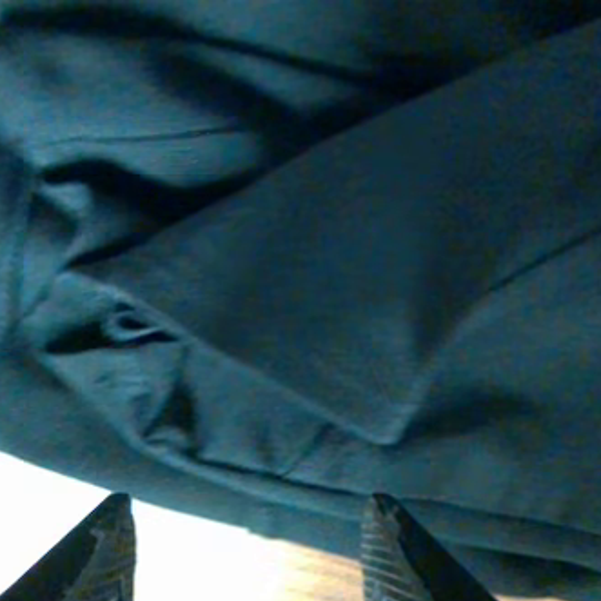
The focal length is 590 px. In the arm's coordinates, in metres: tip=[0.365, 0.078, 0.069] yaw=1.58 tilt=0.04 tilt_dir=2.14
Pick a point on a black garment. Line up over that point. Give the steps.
Black garment: at (371, 246)
Where the gripper would land: (244, 384)
Error right in the picture ≈ 0.025 m
Error up in the picture ≈ 0.037 m
Picture right, in the arm's axes = (cos(yaw), sin(yaw)) = (cos(1.58), sin(1.58)) = (-0.009, 1.000)
Picture up, in the arm's axes = (-sin(yaw), cos(yaw)) = (-1.000, -0.009)
Move = error right * picture right + error up * picture up = 0.025 * (-0.009, 1.000) + 0.037 * (-1.000, -0.009) = (-0.037, 0.025) m
Goal = tip + move = (0.365, 0.078) + (-0.037, 0.025) = (0.328, 0.103) m
Length of the move = sqrt((-0.037)^2 + 0.025^2) = 0.045 m
Lined up before the move (within 0.02 m)? 0.045 >= 0.02, so no
